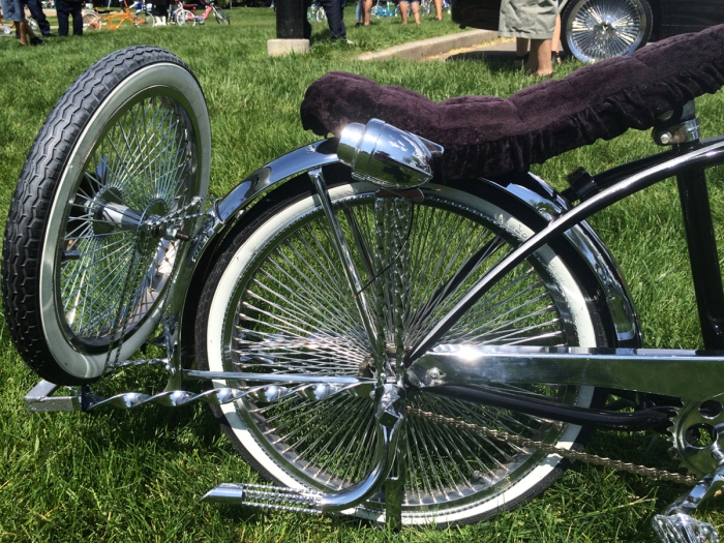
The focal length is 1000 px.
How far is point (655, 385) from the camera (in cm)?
112.7
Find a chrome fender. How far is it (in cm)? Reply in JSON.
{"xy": [328, 156], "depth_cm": 114.7}
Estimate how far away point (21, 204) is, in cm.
108.5
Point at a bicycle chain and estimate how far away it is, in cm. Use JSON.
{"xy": [557, 449], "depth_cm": 119.4}
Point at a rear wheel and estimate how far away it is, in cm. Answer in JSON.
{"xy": [327, 338], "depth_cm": 129.0}
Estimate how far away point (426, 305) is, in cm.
125.9
